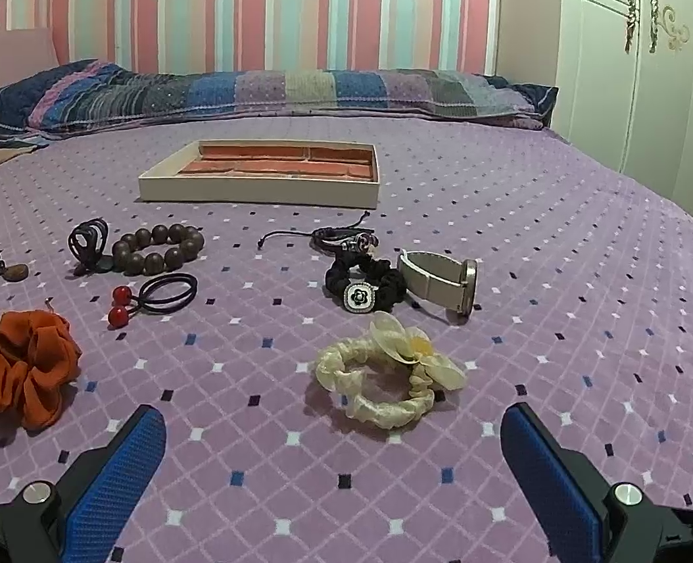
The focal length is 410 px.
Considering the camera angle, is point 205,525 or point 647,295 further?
point 647,295

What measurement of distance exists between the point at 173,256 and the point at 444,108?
3.917 feet

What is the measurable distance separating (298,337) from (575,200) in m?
0.563

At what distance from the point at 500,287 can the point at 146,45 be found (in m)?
2.026

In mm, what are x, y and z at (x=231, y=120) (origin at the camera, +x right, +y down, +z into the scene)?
(-349, -498, 1145)

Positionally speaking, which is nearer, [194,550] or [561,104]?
[194,550]

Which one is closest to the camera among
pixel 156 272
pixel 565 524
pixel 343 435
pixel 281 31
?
pixel 565 524

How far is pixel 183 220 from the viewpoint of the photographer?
0.459 meters

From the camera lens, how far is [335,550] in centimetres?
15.6

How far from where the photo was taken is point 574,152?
3.433 feet

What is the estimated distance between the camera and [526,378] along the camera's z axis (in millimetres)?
240

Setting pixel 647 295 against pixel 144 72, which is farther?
pixel 144 72

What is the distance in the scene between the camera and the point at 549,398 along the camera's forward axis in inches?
8.81

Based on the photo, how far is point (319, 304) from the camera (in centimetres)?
30.8

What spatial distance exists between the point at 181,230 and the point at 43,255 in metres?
0.174

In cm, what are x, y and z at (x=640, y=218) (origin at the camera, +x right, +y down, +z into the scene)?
(51.1, -11.3, 56.7)

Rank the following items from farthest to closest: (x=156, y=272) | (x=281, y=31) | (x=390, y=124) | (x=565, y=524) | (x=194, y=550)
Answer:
(x=281, y=31), (x=390, y=124), (x=156, y=272), (x=194, y=550), (x=565, y=524)

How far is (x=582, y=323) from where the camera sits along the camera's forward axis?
293 mm

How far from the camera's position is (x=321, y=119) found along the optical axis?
1.168m

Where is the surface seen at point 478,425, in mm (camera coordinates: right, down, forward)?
(75, 80, 211)

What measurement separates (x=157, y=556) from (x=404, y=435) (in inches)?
5.61

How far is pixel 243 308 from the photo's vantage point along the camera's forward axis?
0.982ft

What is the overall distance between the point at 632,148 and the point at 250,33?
1777 mm
